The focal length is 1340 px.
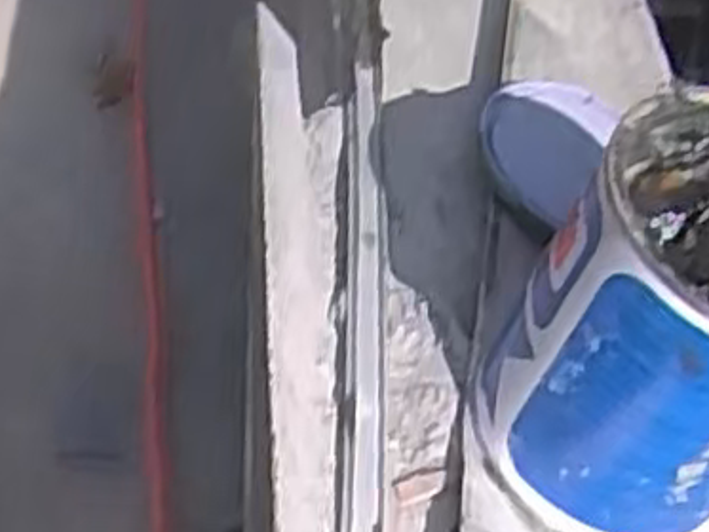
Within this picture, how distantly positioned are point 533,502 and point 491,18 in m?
0.255

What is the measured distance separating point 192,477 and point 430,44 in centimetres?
115.6

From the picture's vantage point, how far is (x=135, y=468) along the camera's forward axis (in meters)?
1.716

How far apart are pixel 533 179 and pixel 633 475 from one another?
172 millimetres

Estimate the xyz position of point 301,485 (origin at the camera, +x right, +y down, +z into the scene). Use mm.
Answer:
(-17, 72, 435)

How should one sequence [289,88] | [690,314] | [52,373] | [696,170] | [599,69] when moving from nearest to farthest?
[690,314], [696,170], [289,88], [599,69], [52,373]

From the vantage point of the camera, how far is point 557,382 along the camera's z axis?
0.410 metres

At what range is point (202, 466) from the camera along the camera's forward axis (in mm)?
1681

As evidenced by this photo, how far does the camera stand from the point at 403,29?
607mm

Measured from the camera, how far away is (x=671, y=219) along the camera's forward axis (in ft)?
1.473

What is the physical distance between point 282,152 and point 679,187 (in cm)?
15.8

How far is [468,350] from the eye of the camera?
0.478 m

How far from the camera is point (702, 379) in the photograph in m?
0.375

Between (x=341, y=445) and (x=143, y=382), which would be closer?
(x=341, y=445)

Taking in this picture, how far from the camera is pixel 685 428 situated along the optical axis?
390 mm

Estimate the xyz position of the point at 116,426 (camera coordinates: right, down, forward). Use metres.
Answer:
(-0.311, 0.210, 1.738)

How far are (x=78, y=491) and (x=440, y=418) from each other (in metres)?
1.311

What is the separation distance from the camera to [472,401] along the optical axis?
46.0 cm

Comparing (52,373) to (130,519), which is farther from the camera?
(52,373)

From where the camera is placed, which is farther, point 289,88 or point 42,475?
point 42,475

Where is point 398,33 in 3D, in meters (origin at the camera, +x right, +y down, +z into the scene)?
(0.020, -0.105, 0.605)

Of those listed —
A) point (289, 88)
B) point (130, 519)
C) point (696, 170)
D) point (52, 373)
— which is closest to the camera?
point (696, 170)

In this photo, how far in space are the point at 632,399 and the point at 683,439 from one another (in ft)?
0.062
